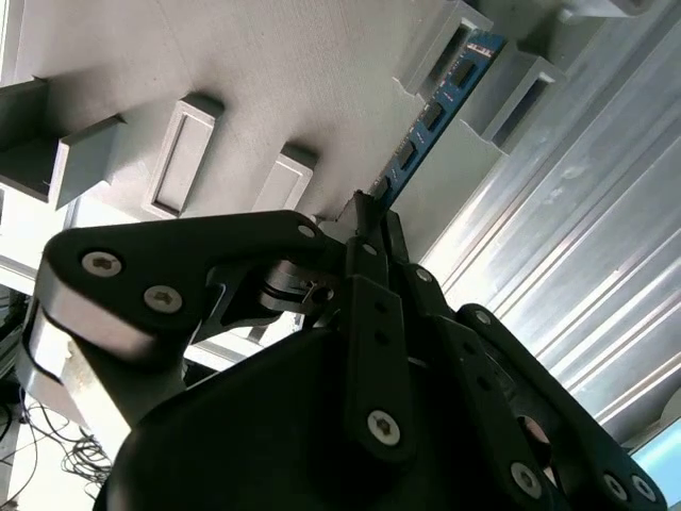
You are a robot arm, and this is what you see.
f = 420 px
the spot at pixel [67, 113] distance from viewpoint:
19.1cm
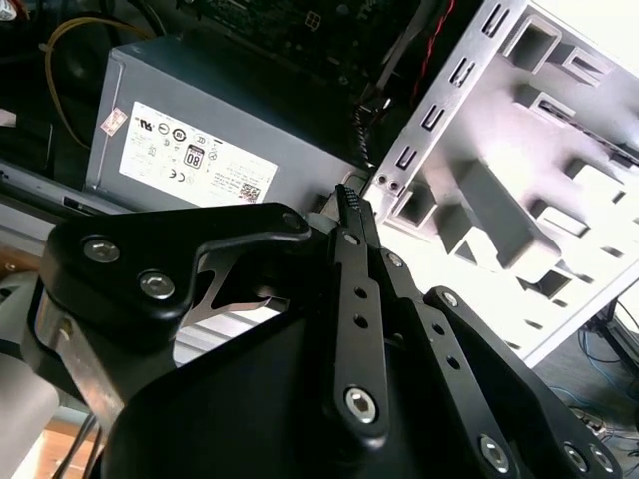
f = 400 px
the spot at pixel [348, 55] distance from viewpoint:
30.8cm
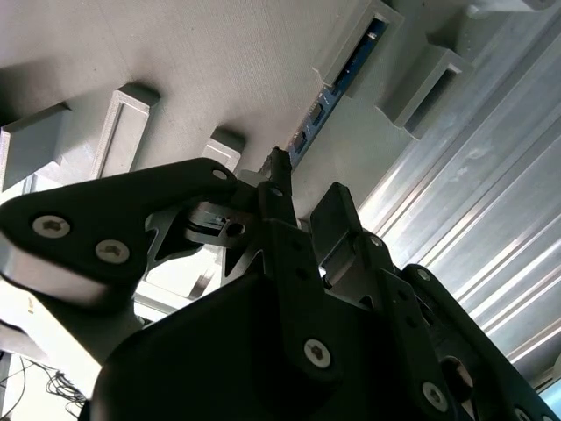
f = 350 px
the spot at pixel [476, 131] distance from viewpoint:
17.7cm
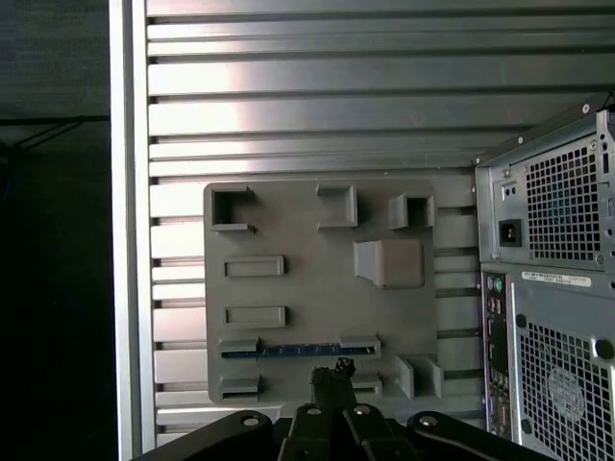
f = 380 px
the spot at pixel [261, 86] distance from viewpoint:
37.2cm
